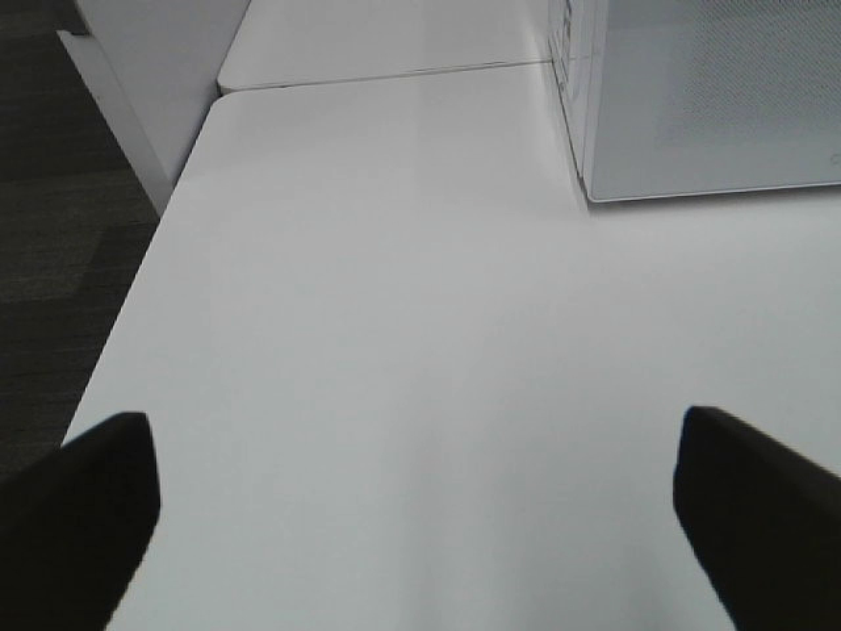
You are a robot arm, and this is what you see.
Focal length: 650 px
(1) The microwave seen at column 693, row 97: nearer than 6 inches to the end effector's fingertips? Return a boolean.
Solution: False
